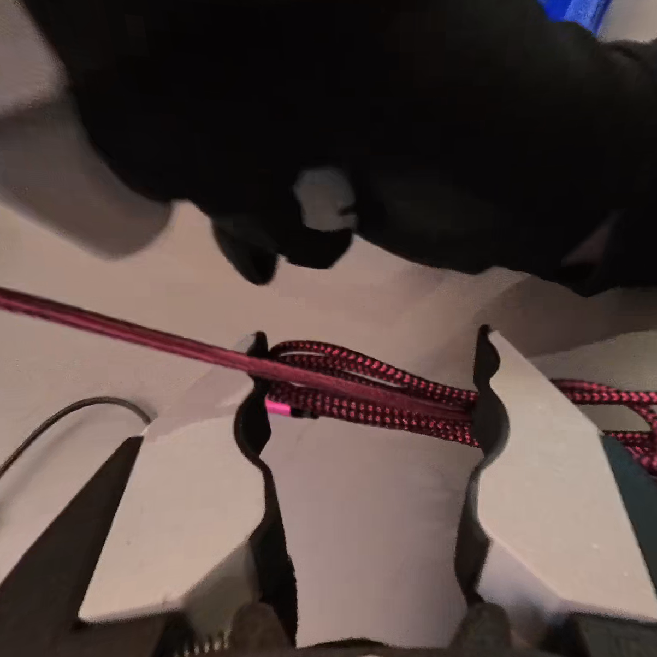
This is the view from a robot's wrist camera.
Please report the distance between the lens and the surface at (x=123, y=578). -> 2.5 in
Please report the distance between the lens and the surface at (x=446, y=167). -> 4.7 in
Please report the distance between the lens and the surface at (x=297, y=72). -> 3.5 in
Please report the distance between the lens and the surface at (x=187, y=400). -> 4.1 in
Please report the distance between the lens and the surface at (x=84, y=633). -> 2.2 in
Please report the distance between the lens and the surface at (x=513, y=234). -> 5.6 in
